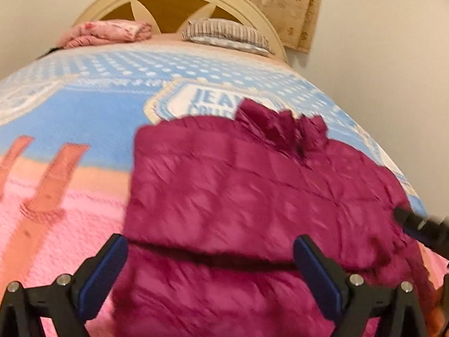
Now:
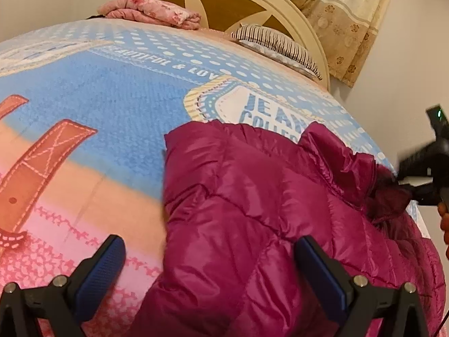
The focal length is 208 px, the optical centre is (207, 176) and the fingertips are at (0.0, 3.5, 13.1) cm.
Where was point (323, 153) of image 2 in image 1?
[252, 119]
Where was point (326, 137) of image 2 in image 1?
[251, 108]
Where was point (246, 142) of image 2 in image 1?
[184, 128]
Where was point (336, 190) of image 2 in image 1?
[269, 143]
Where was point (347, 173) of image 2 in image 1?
[272, 128]
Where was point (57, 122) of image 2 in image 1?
[61, 146]
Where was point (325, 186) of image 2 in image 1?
[258, 143]
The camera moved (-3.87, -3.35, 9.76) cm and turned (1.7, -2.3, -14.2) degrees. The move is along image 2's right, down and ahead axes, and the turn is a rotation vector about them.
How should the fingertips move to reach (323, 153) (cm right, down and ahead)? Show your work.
Match in image 1: (252, 119)
Lens distortion: too large to triangulate
Depth by eye ≈ 23.0 cm
Right of the camera ≈ 14.4 cm
Down from the camera ≈ -2.9 cm
From the fingertips = (right, down, depth) − fingertips = (14.4, -2.9, 23.0) − (0.0, 3.5, 13.1) = (14.4, -6.4, 9.9) cm
Between the fingers? no
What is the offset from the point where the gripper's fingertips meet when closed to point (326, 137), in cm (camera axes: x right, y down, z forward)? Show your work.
Match in image 1: (251, 108)
Lens distortion: too large to triangulate
Depth by eye ≈ 23.1 cm
Right of the camera ≈ 15.1 cm
Down from the camera ≈ -5.0 cm
From the fingertips = (right, down, depth) − fingertips = (15.1, -5.0, 23.1) − (0.0, 3.5, 13.1) = (15.1, -8.5, 10.0) cm
Between the fingers? no
